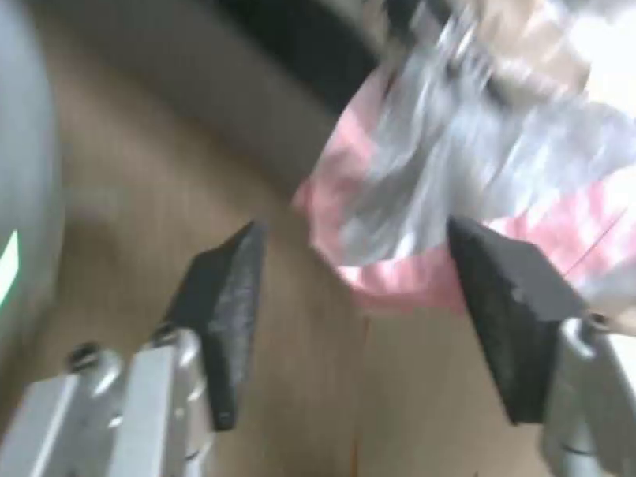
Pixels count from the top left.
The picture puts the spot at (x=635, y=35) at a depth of 455 mm.
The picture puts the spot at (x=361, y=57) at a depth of 527 mm.
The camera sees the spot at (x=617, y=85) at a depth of 476 mm.
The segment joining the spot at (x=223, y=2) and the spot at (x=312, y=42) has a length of 129 mm.
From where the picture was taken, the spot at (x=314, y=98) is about 583 mm away.
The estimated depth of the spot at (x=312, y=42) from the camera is 528 mm.
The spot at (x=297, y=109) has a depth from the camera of 607 mm.
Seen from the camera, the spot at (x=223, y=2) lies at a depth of 525 mm.
